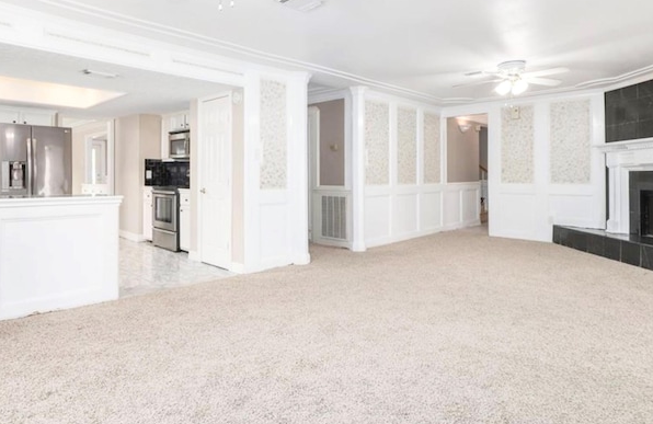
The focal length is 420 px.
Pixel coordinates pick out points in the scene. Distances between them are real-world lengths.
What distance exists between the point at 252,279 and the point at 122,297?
1.23 m

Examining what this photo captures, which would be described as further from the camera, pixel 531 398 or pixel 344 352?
pixel 344 352

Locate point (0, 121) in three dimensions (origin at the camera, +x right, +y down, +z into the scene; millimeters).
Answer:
(-4721, -1318, 6172)

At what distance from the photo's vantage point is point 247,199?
4796 millimetres

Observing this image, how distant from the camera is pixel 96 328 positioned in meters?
2.96

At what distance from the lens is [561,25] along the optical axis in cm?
382

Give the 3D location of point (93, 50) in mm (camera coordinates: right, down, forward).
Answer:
(-1984, -1373, 3625)

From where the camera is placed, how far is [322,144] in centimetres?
674

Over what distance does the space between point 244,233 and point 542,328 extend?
3124 millimetres

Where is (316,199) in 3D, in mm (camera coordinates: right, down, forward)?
(-168, -196, 6865)

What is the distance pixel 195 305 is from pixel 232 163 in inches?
77.0

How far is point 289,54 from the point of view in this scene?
14.8 ft

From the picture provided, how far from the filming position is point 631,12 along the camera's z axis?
11.6 feet

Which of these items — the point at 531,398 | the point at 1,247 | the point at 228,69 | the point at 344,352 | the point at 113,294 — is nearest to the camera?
the point at 531,398

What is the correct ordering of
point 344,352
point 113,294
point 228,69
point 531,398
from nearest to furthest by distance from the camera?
point 531,398 < point 344,352 < point 113,294 < point 228,69

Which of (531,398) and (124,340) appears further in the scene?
(124,340)

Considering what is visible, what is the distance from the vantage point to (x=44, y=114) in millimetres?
6548

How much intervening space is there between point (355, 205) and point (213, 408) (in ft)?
14.8

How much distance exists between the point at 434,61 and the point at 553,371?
3.78 m

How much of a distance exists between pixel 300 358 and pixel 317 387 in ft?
1.16

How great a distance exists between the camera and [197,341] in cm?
269

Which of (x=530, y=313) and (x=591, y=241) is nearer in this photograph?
(x=530, y=313)

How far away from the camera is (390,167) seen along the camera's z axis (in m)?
6.81
